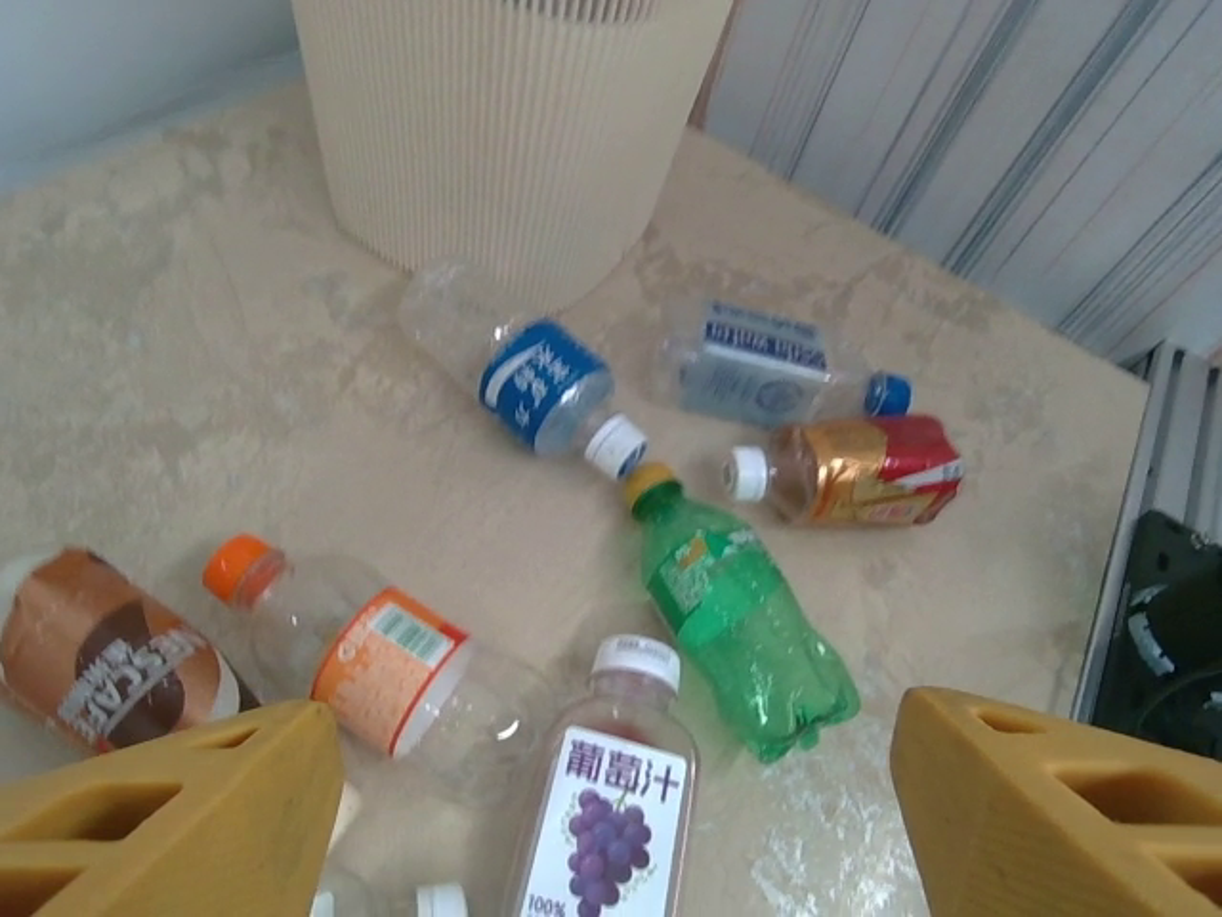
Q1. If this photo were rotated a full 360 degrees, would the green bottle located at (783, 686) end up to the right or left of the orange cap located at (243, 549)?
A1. Right

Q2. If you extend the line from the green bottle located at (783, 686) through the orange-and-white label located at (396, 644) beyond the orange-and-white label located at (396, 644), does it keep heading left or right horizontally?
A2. Left

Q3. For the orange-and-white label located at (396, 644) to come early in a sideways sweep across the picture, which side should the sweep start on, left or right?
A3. Left

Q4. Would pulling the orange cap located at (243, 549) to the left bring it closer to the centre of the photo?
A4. No

